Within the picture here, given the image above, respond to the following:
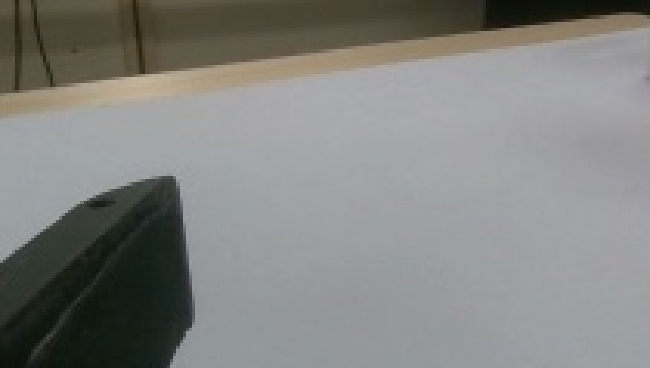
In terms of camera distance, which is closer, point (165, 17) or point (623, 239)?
point (623, 239)

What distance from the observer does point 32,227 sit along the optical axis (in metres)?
0.304

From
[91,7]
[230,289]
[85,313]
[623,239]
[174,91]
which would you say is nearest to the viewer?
[85,313]

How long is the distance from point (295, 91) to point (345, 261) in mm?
185

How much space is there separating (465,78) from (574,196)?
0.527ft

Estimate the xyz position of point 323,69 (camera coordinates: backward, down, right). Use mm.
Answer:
(-531, -90, 1)

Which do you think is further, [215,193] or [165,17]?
[165,17]

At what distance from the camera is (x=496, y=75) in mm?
468

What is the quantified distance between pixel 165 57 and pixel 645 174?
1.360 metres

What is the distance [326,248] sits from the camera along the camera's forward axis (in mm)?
290

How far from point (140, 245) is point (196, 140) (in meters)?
0.297

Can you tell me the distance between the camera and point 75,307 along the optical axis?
2.81 inches

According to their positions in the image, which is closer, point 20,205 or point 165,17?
point 20,205

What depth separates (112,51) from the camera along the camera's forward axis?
150.0 centimetres

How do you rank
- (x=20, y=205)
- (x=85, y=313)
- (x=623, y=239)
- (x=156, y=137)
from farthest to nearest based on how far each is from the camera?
(x=156, y=137)
(x=20, y=205)
(x=623, y=239)
(x=85, y=313)

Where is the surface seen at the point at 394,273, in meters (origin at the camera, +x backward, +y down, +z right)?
(-0.273, 0.036, 0.029)

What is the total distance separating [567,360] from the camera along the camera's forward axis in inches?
8.97

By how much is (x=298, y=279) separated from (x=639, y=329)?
0.132m

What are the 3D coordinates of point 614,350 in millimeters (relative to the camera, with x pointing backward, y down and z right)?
(-231, 60, 104)

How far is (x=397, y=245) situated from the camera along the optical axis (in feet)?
0.954

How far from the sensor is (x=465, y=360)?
230 mm

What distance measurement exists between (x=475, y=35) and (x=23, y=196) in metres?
0.411

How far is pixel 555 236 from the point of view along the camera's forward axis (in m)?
0.295
